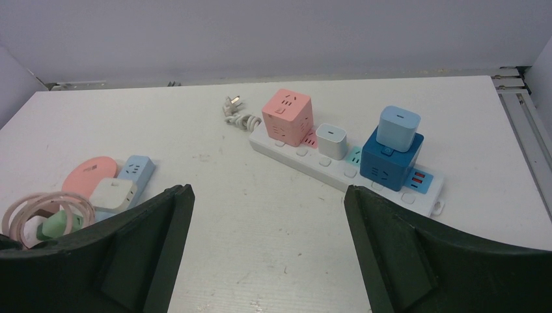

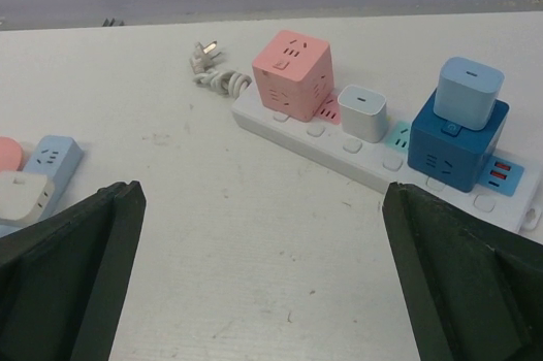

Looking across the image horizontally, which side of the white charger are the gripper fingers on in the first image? Right.
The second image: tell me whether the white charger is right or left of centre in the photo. Left.
